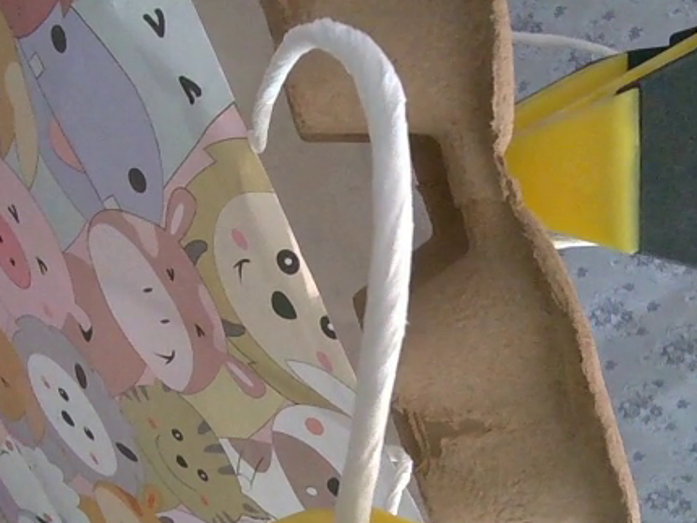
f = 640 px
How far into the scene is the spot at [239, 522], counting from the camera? 18 centimeters
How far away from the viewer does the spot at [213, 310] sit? 15 centimeters
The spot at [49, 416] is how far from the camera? 23 centimeters
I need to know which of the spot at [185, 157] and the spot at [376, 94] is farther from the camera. the spot at [185, 157]
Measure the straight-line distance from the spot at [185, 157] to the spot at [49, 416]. 14 centimeters
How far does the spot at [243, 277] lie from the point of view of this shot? 14 centimeters
